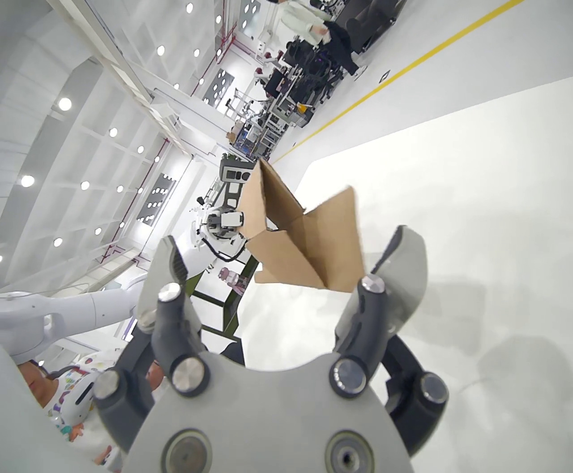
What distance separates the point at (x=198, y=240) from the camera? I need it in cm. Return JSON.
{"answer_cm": 41.6}

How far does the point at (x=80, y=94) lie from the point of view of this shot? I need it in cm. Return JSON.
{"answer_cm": 345.6}

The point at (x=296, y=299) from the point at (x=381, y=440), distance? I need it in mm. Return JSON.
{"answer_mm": 411}

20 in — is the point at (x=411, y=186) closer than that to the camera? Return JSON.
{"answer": true}

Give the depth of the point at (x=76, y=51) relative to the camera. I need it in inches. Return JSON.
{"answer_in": 110.5}

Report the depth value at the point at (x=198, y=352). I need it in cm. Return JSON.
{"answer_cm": 6.4}

